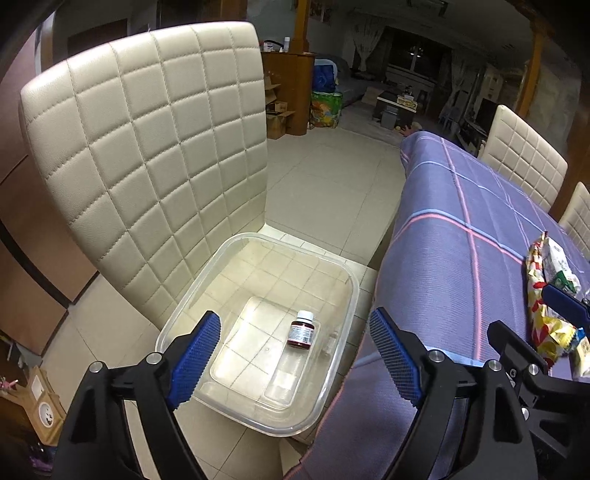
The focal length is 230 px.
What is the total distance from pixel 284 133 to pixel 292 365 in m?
2.20

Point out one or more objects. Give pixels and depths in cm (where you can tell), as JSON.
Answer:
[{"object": "tiled floor", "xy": [332, 184], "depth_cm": 157.4}, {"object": "wrapper", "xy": [538, 295]}, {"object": "clear plastic bin", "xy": [343, 295]}, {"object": "cream quilted chair", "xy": [147, 147], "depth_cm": 22.3}, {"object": "white cap", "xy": [305, 315], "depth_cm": 40.5}]

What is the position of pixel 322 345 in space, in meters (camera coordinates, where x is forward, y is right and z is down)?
(0.378, 0.049, 0.169)

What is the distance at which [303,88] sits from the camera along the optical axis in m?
1.72

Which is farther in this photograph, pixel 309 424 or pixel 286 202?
pixel 286 202

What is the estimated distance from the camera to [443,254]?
18.6 centimetres

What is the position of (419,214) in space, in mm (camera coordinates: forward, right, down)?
(243, 149, -44)

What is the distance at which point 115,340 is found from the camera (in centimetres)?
73.7

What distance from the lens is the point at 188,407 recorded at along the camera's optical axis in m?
0.63

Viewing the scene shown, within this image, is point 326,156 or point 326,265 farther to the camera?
point 326,156

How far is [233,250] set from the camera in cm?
36.3

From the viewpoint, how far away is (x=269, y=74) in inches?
65.48

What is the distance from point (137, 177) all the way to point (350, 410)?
336 mm

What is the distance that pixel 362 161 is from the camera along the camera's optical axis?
1.86 metres

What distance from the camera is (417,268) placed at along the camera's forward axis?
18.8cm

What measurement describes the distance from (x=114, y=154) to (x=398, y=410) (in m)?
0.35

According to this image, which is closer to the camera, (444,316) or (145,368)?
(145,368)

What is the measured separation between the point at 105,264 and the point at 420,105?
6162mm
